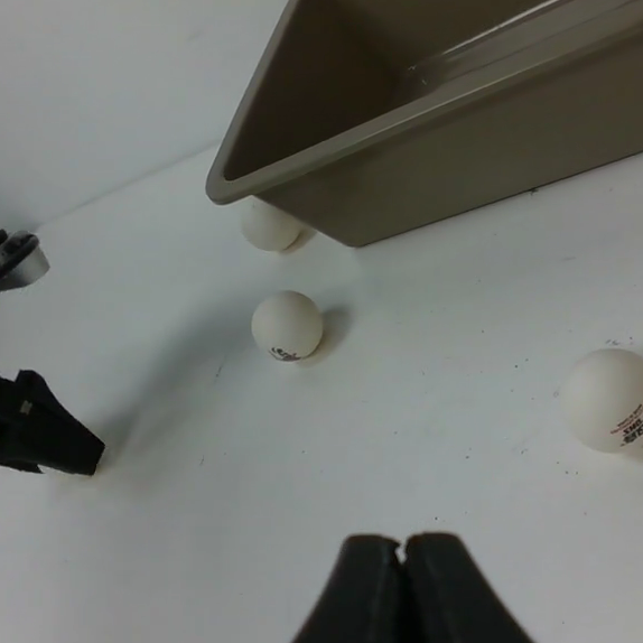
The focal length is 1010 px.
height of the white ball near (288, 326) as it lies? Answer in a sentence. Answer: I'd say 36 millimetres.
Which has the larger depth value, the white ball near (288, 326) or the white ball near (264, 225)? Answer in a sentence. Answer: The white ball near (264, 225), it's more distant.
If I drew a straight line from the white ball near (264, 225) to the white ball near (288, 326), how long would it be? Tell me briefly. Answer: Somewhere around 117 millimetres.
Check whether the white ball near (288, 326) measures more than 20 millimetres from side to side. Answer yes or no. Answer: Yes
